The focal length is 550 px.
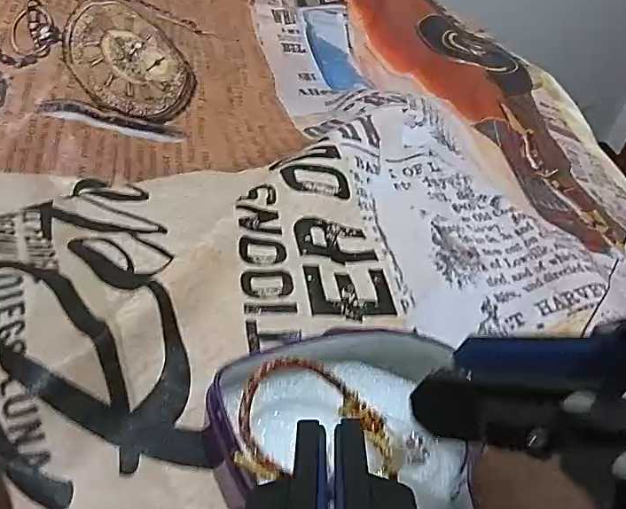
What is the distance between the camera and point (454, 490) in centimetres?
15.9

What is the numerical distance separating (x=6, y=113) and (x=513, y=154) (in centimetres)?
45.1

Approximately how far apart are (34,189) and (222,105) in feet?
0.66

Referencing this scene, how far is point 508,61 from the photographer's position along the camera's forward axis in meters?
0.65

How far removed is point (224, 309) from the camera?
0.733ft

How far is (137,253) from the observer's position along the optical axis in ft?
0.80

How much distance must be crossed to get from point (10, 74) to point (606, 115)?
2244 millimetres

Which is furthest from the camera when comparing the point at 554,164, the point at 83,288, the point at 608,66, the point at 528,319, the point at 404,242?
the point at 608,66

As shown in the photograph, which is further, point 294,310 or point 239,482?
point 294,310

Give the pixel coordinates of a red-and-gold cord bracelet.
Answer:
(256, 403)

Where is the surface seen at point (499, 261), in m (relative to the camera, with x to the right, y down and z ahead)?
(0.103, 0.003, 0.289)

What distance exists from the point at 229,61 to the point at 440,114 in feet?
0.73

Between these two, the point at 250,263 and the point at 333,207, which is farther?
the point at 333,207

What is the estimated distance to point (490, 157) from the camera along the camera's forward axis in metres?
0.43

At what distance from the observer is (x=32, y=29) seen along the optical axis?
371 millimetres

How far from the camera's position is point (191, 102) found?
462mm

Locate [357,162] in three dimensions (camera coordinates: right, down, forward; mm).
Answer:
(27, -57, 333)

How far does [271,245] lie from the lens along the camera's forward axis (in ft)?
0.84
